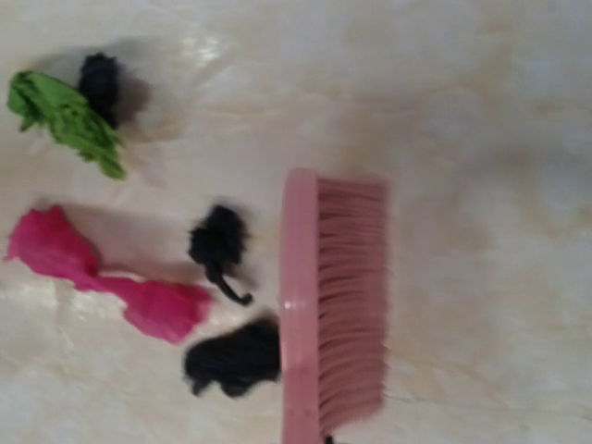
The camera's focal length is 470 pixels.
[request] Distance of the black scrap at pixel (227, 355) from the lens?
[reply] 0.22 metres.
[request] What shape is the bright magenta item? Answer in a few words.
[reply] Pinched middle, wider ends
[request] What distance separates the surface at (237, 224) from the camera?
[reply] 0.21 metres.
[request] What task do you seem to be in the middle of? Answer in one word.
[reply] Sweeping
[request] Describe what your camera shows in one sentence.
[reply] A pink brush with soft-looking bristles is on or just above a shiny cream-coloured surface, next to several black clumps, a crumpled green piece and a twisted magenta piece.
